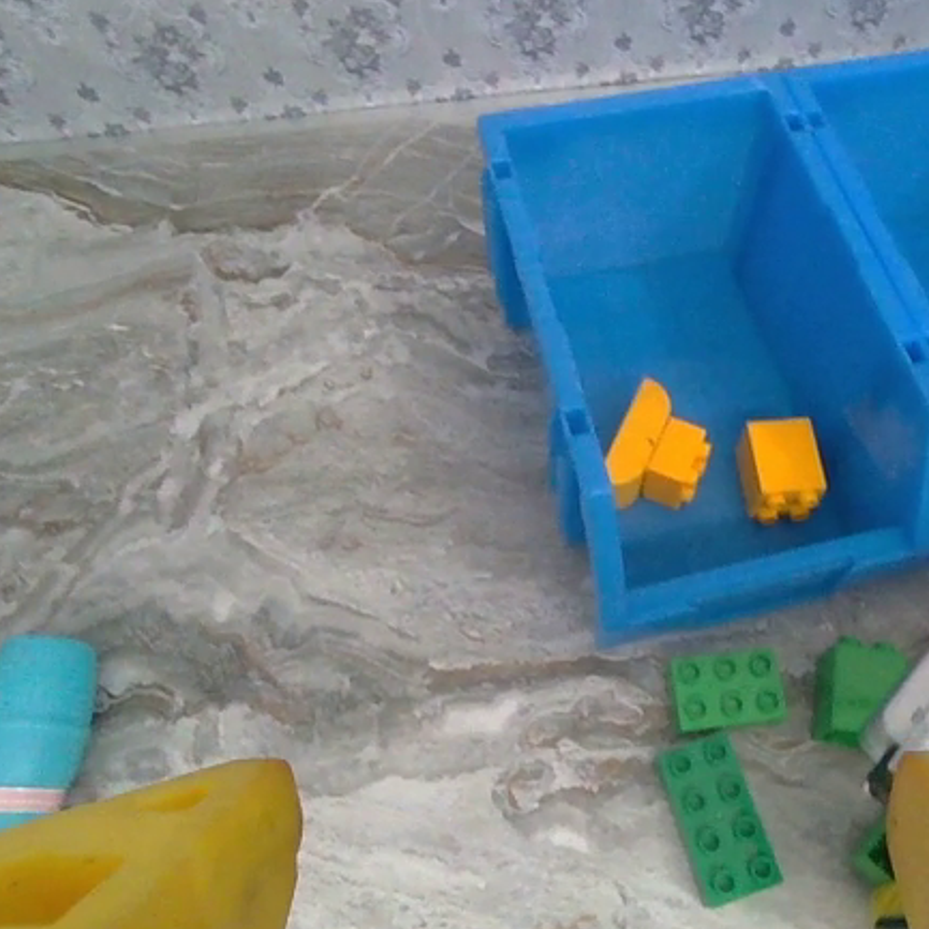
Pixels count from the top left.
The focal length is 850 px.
- the green lego located at 728,848 gripper-relative location: right 58 millimetres / down 210 millimetres / forward 177 millimetres
- end effector tip to the blue container located at 771,243 distance: 397 millimetres
- camera-to-green brick located at 857,672 distance: 364 millimetres
- the green brick located at 857,672 left-right offset relative to the gripper: right 116 millimetres
